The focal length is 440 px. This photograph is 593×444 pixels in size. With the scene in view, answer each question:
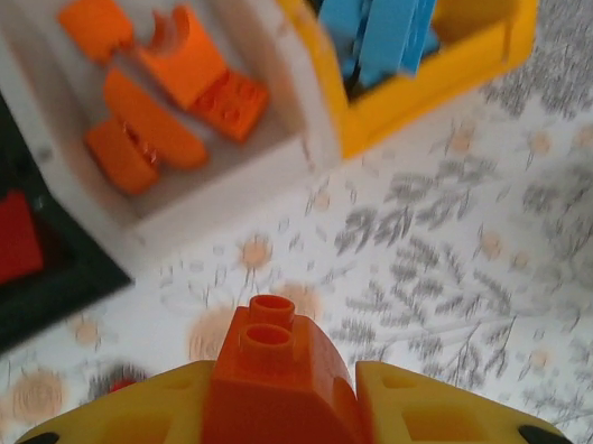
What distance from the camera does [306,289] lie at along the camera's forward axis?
0.247 m

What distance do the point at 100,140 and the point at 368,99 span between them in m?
0.137

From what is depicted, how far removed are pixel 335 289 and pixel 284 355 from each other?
0.170 m

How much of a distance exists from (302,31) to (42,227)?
0.159 meters

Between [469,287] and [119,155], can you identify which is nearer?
[119,155]

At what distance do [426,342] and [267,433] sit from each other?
191 mm

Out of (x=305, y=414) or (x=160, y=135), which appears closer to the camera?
(x=305, y=414)

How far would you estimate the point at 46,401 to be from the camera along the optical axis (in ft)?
0.764

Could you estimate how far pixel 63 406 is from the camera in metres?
0.233

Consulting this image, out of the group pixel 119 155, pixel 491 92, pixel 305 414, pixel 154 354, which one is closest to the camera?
pixel 305 414

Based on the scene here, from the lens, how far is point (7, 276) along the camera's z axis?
20.8cm

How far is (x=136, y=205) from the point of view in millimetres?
244

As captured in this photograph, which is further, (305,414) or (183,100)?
(183,100)

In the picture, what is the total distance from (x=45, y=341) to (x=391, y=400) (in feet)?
0.755

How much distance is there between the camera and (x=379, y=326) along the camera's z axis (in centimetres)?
24.6

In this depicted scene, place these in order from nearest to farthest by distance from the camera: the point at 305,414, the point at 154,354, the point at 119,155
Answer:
the point at 305,414 → the point at 119,155 → the point at 154,354

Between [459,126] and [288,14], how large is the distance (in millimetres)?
132

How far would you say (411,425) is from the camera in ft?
0.233

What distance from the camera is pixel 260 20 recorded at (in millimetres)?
188

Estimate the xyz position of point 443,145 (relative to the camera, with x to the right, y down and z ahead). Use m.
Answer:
(0.087, -0.046, 0.262)

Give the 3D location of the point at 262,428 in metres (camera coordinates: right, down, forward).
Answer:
(-0.006, 0.035, 0.073)

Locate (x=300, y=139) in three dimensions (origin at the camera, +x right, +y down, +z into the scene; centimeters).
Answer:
(0.2, -4.0, 21.3)

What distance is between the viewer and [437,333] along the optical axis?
24.6 cm
